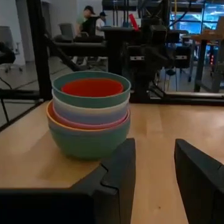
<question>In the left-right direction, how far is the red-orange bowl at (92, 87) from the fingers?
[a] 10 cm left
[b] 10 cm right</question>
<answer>[a] 10 cm left</answer>
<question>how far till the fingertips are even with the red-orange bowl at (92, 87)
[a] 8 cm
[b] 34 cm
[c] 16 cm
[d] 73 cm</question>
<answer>[b] 34 cm</answer>
